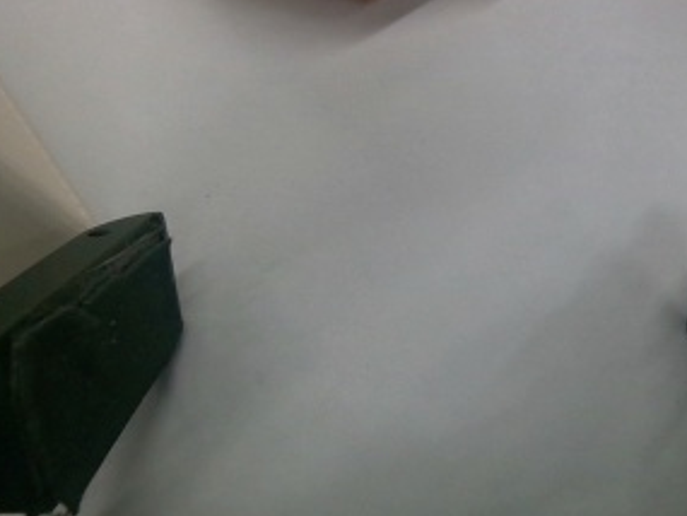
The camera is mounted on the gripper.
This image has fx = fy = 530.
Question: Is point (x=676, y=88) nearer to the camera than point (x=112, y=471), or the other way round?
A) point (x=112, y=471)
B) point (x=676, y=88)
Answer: A)

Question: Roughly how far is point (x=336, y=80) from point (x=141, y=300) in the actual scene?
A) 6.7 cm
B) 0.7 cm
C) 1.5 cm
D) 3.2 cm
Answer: A)

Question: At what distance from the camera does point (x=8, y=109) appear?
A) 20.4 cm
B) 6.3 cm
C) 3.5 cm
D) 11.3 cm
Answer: D)

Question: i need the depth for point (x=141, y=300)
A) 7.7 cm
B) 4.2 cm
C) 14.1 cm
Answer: A)

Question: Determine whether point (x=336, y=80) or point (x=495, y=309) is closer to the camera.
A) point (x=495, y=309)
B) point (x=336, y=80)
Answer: A)

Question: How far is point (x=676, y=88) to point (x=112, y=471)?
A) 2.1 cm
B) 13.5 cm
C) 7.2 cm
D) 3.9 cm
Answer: B)

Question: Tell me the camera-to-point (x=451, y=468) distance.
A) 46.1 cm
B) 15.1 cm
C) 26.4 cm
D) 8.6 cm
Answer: D)

